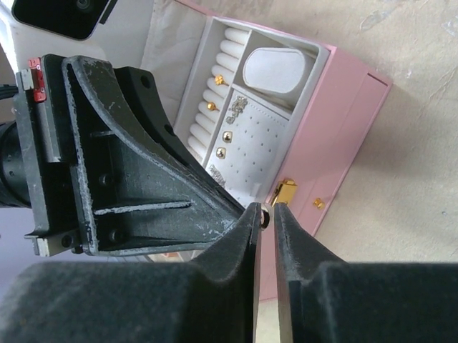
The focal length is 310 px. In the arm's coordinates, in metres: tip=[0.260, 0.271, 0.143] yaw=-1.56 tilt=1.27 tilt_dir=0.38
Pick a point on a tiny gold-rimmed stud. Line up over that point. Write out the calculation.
Tiny gold-rimmed stud: pixel (227, 135)
Going straight down, the gripper lands at: (400, 218)
Offset right in the picture ≈ -0.112 m
Offset up in the picture ≈ 0.077 m
Picture right, in the arm's axes = (cos(yaw), sin(yaw)) = (cos(-1.56), sin(-1.56)) = (0.011, -1.000)
Picture up, in the arm's axes = (-sin(yaw), cos(yaw)) = (1.000, 0.011)
Move = offset right × picture right + offset up × picture up = -0.112 × (0.011, -1.000) + 0.077 × (1.000, 0.011) = (0.076, 0.113) m
New position = tip + move = (0.260, 0.271) + (0.076, 0.113) = (0.336, 0.384) m
Distance to move = √(0.076² + 0.113²) = 0.136 m
Already lined up (within 0.02 m)? 0.136 ≥ 0.02, so no
